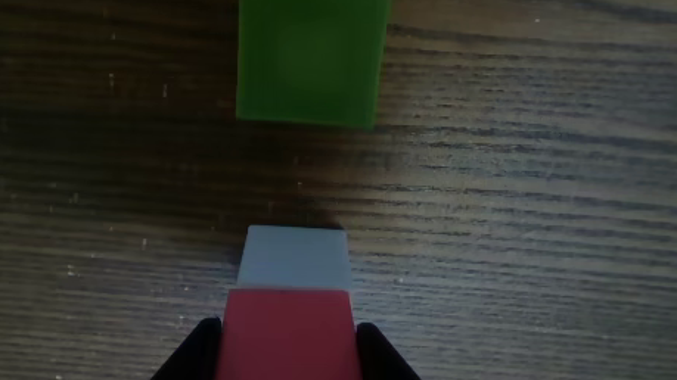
**Question:** what is distance between the blue cube @ (292,258) and the flat-faced green cube @ (310,49)
Tell me briefly.
**Answer:** Around 2.0 inches, point to point.

**Question:** Which is nearer in depth, the flat-faced green cube @ (310,49) or the blue cube @ (292,258)? Tell me briefly.
**Answer:** The flat-faced green cube, by the look of it.

**Question:** Can you measure the spot at pixel (373,95) to the spot at pixel (149,145)? Answer in a sentence.
**Answer:** I'd say 2.4 inches.

